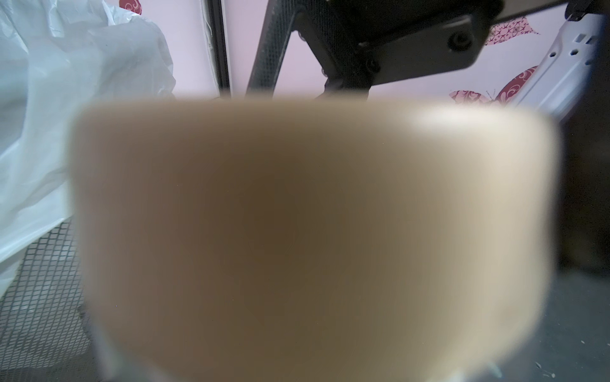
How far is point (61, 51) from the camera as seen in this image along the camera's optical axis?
8.4cm

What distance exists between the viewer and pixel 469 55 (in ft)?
0.259

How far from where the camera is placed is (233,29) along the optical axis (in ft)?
2.371

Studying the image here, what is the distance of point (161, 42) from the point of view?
5.77 inches

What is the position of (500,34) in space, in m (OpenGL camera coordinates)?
(0.470, 0.339, -0.513)

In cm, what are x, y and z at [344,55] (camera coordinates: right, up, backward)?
(1.7, 5.5, -9.7)

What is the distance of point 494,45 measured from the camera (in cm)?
52.6

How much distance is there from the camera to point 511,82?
1.817 feet

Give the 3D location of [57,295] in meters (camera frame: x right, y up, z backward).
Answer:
(-0.162, -0.068, -0.137)

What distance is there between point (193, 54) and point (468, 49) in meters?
0.853

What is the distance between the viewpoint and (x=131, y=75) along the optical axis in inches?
4.74

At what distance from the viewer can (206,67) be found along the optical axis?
77.2cm

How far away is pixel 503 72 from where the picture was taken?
0.549 meters

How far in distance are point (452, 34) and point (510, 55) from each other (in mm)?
687

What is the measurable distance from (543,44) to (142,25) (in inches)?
30.83

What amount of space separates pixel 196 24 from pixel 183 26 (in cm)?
5.6
